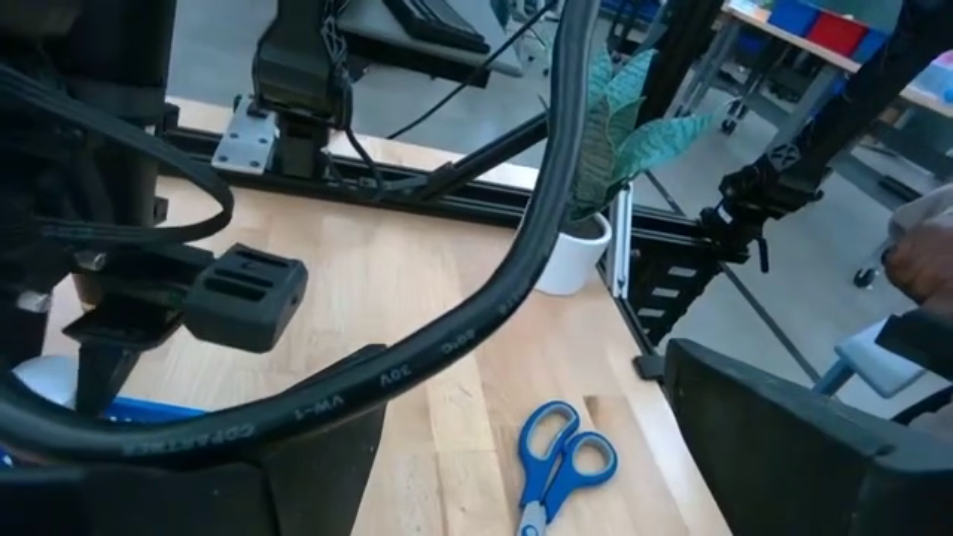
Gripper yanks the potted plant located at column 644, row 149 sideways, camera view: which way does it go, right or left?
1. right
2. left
2. left
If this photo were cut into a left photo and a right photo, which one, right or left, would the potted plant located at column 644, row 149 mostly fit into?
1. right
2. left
1. right
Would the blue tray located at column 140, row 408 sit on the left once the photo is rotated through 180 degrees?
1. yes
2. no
2. no
